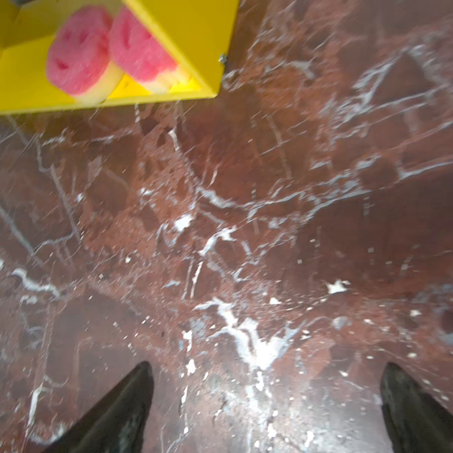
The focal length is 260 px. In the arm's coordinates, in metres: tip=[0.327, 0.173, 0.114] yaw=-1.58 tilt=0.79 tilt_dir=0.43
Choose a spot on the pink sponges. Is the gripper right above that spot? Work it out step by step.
Pink sponges: at (77, 62)
Where the gripper would land: (318, 333)
Offset right in the image ≈ -0.247 m
Offset up in the image ≈ 0.270 m
Image right, in the arm's axes = (cos(yaw), sin(yaw)) = (cos(-1.58), sin(-1.58)) = (-0.009, -1.000)
Image up, in the arm's axes = (-sin(yaw), cos(yaw)) = (1.000, -0.009)
Move = offset right * image right + offset up * image up = -0.247 * (-0.009, -1.000) + 0.270 * (1.000, -0.009) = (0.272, 0.245) m
New position = tip + move = (0.327, 0.173) + (0.272, 0.245) = (0.599, 0.418) m
Length of the move = sqrt(0.272^2 + 0.245^2) = 0.366 m
Lined up (within 0.02 m)? 0.366 >= 0.02, so no
